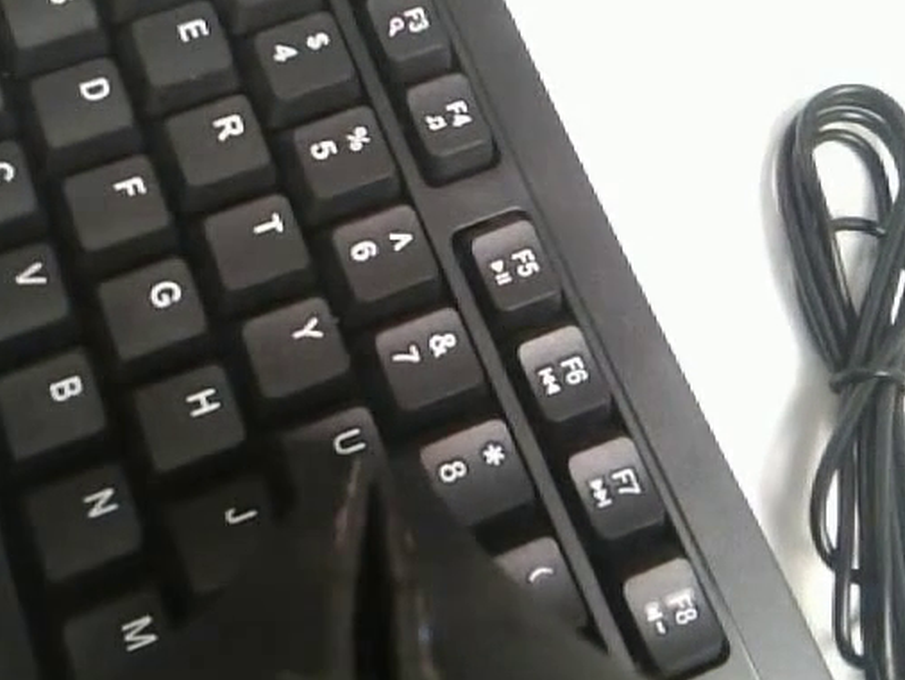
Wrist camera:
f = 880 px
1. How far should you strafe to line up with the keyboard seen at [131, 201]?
I'd say 3.9 centimeters left.
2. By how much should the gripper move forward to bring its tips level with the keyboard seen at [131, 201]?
That'd be 4.2 centimeters.
